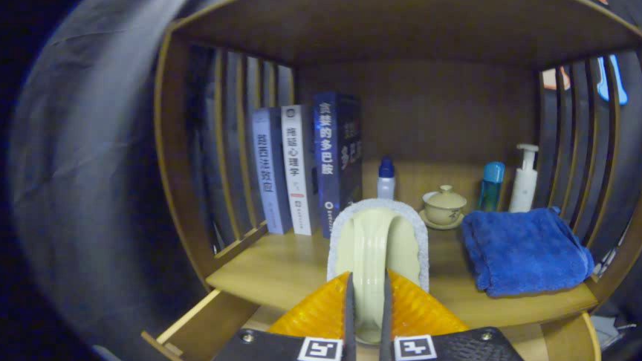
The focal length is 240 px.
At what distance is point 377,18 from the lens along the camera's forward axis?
9.20 inches

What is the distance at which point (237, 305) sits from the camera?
1.043 ft

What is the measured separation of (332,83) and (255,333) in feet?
1.688

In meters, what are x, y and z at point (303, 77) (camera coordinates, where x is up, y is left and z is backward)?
(0.261, 0.048, -0.500)

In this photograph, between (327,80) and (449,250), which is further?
(327,80)

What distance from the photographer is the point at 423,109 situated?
434 millimetres

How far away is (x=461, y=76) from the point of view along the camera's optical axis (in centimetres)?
38.4

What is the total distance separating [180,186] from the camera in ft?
0.867

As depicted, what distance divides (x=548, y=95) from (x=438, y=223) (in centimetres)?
39.2

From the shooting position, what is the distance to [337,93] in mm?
333

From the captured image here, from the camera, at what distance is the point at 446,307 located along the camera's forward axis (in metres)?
0.211

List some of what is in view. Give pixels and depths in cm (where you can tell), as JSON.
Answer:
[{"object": "drawer", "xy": [205, 327], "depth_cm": 24.7}, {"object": "saucer", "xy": [443, 225], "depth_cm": 38.4}, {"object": "pale brush", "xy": [376, 249]}, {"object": "countertop", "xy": [276, 268], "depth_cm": 32.8}]

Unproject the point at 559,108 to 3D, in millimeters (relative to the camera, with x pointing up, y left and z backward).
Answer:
(155, -411, -255)

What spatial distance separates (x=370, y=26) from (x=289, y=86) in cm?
26.2

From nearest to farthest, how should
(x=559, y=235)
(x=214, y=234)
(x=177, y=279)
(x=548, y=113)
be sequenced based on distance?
(x=559, y=235) < (x=548, y=113) < (x=177, y=279) < (x=214, y=234)

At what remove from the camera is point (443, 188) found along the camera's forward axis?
396 millimetres

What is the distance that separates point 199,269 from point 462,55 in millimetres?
585

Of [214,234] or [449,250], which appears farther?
[214,234]
